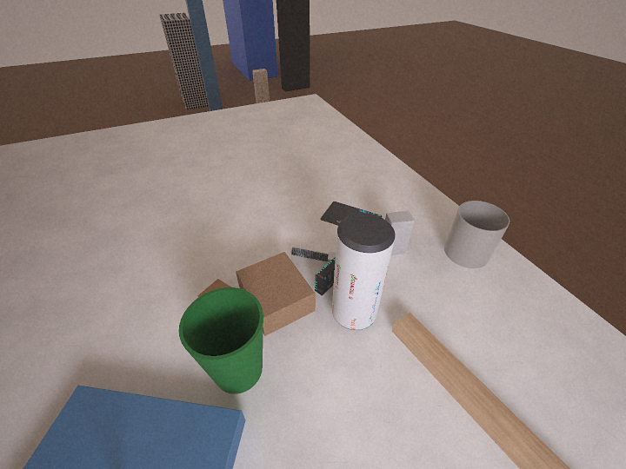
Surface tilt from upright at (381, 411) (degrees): 90
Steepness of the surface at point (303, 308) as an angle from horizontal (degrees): 90
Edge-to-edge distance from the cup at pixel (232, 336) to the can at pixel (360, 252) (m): 0.082
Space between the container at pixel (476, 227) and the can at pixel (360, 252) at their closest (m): 0.138
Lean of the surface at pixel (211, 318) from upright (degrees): 7
